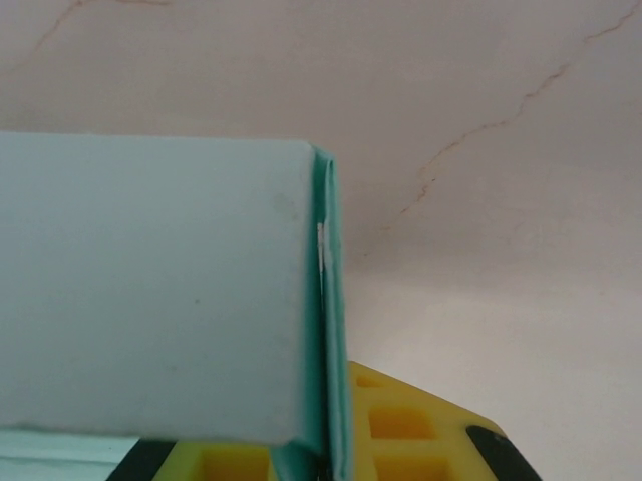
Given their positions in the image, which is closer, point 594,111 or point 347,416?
point 347,416

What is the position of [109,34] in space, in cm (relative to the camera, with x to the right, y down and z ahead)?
(-8.4, -8.3, 15.7)

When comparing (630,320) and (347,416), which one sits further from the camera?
(630,320)

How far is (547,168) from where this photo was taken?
5.63 inches

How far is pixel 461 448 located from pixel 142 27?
17.7 cm

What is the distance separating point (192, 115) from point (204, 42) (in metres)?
0.03

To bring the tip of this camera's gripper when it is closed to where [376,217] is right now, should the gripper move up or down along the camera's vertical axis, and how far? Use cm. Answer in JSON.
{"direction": "up", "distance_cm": 4.2}

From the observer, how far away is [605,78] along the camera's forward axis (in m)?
0.14

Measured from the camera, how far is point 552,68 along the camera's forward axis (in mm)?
142

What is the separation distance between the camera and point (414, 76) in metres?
0.15

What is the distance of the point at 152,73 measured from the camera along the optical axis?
0.512 ft

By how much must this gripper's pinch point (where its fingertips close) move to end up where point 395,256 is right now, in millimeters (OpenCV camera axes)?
(28, -28, 56)

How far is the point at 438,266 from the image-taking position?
0.15 meters

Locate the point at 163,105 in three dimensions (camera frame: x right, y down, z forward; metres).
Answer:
(-0.062, -0.054, 0.156)

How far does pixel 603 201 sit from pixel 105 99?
195 mm

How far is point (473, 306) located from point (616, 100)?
0.09 m

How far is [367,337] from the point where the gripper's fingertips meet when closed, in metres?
0.06

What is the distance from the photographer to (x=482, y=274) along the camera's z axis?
0.15 m

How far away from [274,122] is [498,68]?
0.09 metres

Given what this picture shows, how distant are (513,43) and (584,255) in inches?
3.21

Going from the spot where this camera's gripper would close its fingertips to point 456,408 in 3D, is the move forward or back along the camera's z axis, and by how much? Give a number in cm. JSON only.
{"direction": "back", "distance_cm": 2.5}

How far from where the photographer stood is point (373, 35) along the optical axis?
147 mm

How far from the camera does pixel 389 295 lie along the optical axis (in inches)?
5.92

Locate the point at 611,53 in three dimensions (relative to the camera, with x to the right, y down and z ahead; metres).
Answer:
(0.104, -0.067, 0.139)
